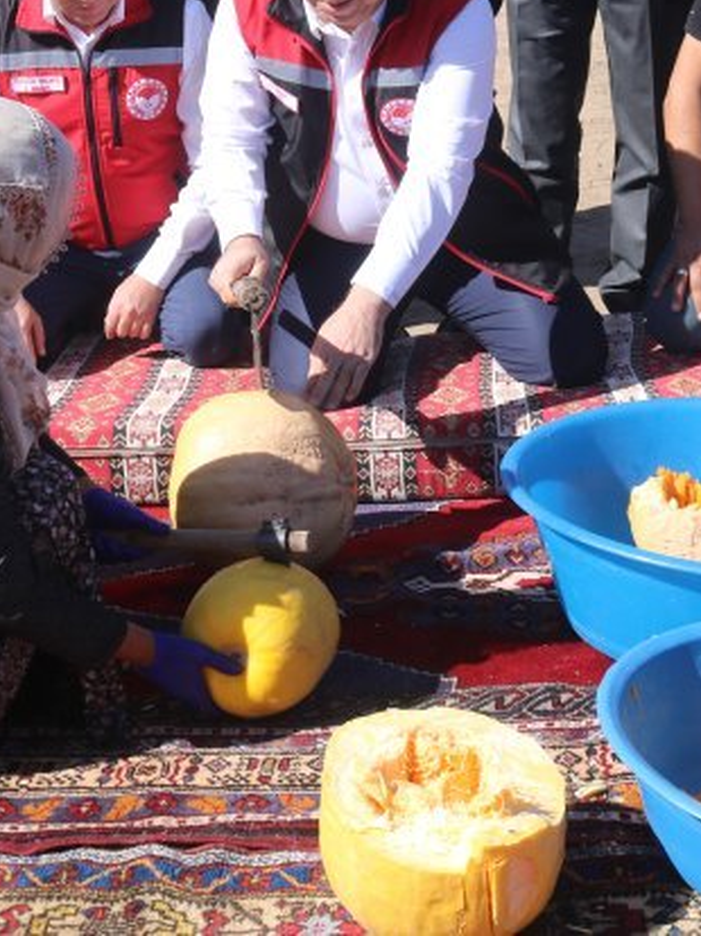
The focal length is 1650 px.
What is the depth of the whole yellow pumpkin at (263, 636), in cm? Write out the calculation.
Edge pixels: (181, 631), (341, 631)
Real size ≈ 27.6 cm
Apparent size = 341 - 181 = 160 px
Distance = focal length × real size / apparent size = 1650 × 27.6 / 160 = 284.6 cm
